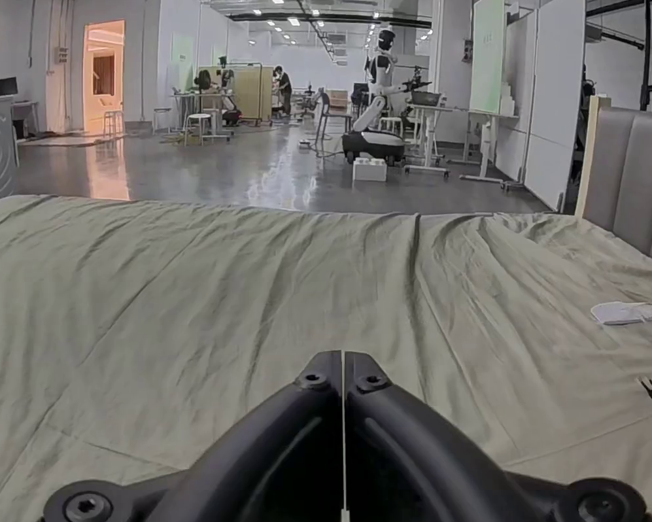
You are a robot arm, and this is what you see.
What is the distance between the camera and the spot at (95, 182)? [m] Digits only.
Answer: 3.305
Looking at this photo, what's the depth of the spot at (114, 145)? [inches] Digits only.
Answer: 202.1
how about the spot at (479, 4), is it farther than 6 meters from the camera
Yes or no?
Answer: No
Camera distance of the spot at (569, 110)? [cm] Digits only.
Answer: 213.0
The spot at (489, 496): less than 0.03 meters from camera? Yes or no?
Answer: No
